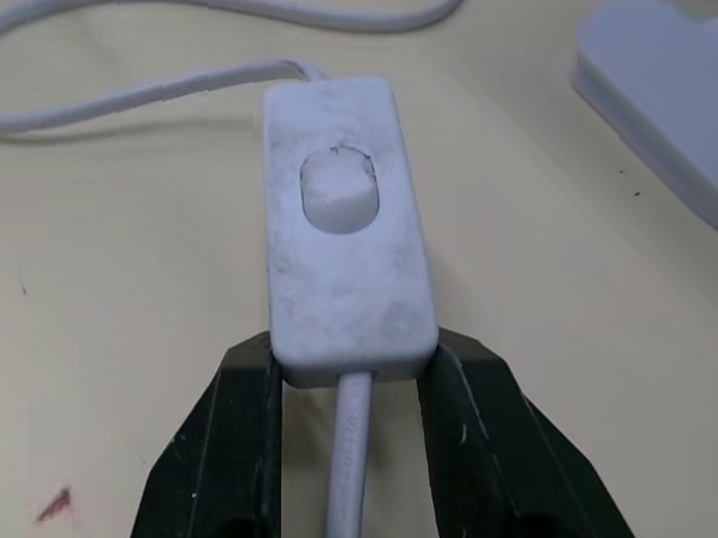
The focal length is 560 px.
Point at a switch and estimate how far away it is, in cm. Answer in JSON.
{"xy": [345, 226], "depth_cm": 8.8}
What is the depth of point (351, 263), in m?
0.086
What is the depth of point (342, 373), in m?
0.083
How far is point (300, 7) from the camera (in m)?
0.175
